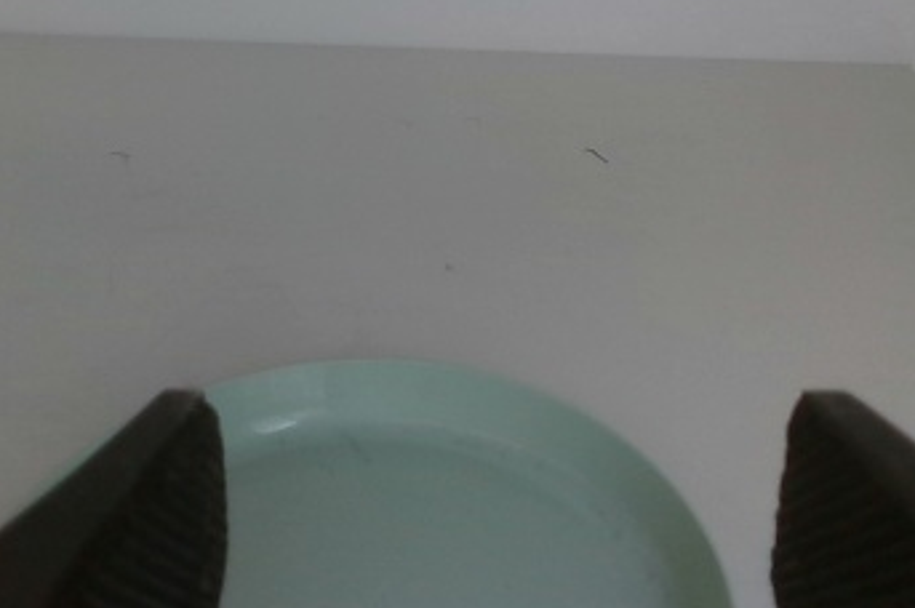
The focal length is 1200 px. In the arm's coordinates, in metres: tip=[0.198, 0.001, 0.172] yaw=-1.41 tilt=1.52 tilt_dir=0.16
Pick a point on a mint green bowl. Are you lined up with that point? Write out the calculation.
Mint green bowl: pixel (446, 510)
Where the gripper would land if lowered vertically: below the picture
Error right in the picture ~ -0.011 m
Error up in the picture ~ 0.177 m
Picture right, in the arm's axes = (cos(yaw), sin(yaw)) = (cos(-1.41), sin(-1.41)) = (0.160, -0.987)
Picture up, in the arm's axes = (-sin(yaw), cos(yaw)) = (0.987, 0.160)
Move = error right * picture right + error up * picture up = -0.011 * (0.160, -0.987) + 0.177 * (0.987, 0.160) = (0.173, 0.039) m
New position = tip + move = (0.198, 0.001) + (0.173, 0.039) = (0.371, 0.040) m
Distance to move = sqrt(0.173**2 + 0.039**2) = 0.177 m
Lined up (within 0.02 m)? 0.177 >= 0.02, so no
